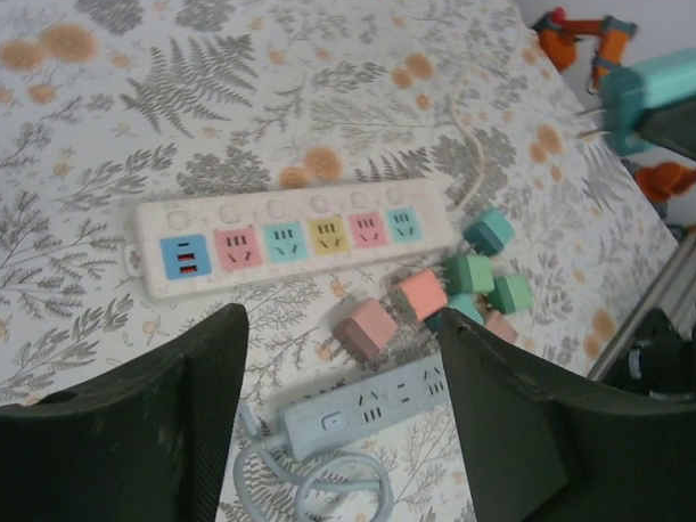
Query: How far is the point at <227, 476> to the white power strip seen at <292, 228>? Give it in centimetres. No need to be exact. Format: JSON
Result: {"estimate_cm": 21}
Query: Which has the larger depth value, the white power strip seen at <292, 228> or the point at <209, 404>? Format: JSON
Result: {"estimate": "white power strip seen at <292, 228>"}
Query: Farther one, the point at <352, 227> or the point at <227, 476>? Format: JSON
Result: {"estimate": "point at <352, 227>"}
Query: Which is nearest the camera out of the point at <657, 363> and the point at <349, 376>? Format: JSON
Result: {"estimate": "point at <349, 376>"}
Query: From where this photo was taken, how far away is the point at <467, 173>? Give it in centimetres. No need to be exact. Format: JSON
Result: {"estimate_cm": 55}
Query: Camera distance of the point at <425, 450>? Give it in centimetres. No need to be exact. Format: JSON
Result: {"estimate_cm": 42}
